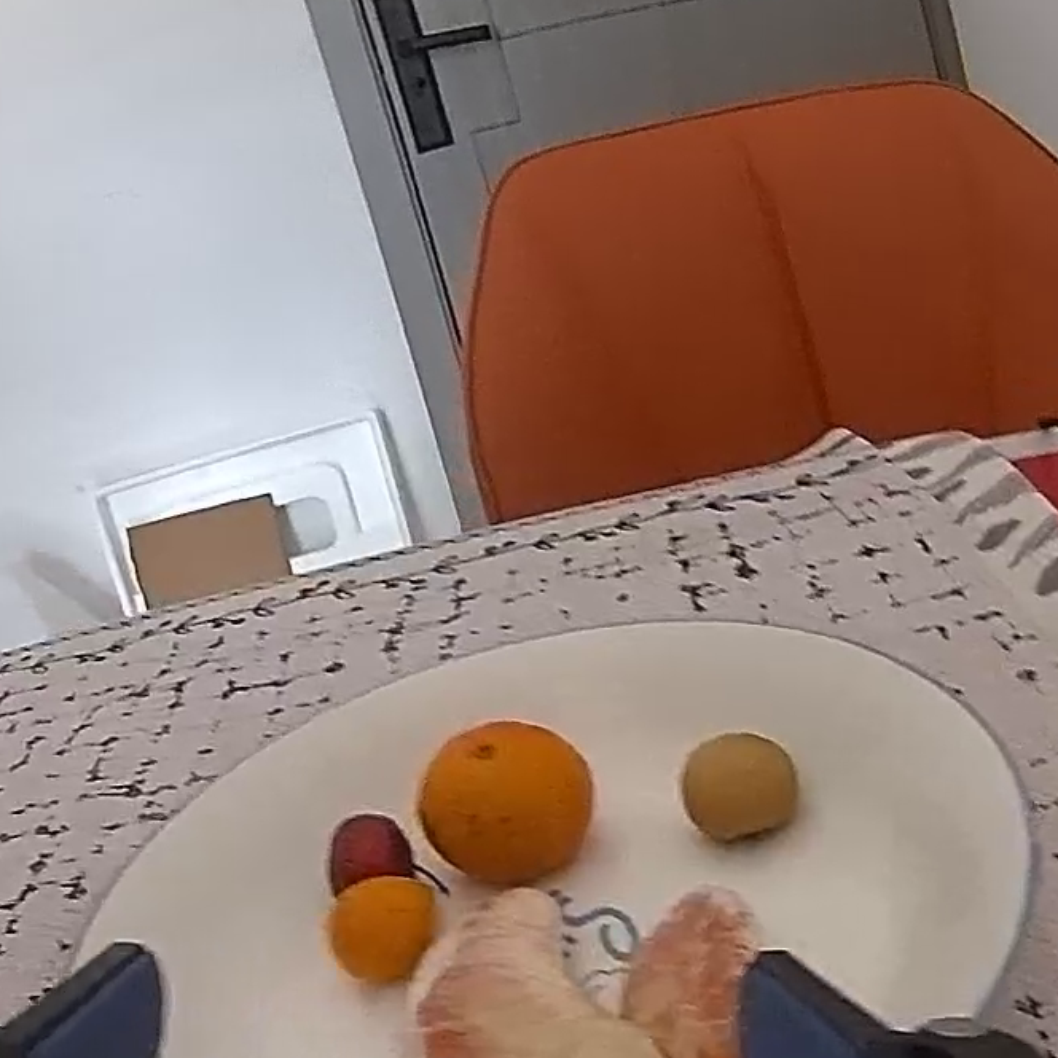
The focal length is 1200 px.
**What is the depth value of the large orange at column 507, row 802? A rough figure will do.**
275 mm

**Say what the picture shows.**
A white plate holding several pieces of fruit sits on a patterned tablecloth, with an orange chair and a grey door behind it.

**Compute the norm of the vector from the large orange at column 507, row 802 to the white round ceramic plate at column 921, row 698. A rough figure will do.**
98 mm

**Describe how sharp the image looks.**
Slightly soft and grainy

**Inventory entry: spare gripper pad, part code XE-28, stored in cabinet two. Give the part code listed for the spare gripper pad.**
The part code for the spare gripper pad is XE-28.

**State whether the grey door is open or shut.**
Shut

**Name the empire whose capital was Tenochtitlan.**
The Aztec Empire

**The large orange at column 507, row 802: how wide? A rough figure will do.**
43 mm

